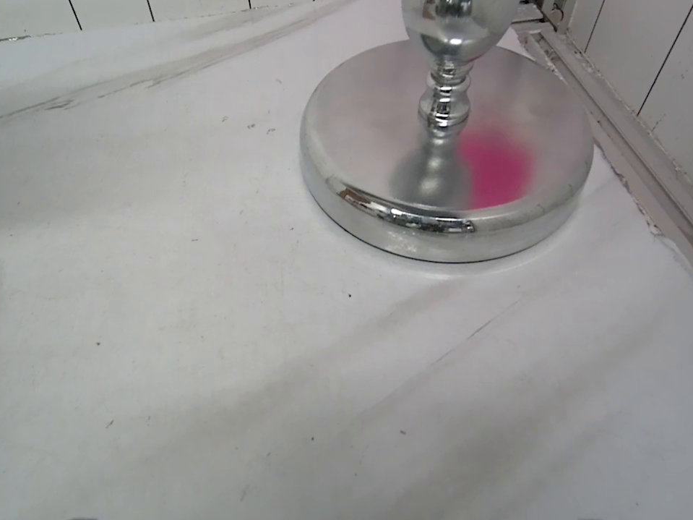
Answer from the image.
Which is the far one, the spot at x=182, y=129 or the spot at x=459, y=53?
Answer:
The spot at x=182, y=129.
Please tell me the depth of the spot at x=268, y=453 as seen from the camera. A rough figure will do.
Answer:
~17 cm.
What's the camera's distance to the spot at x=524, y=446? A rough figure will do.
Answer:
~18 cm.
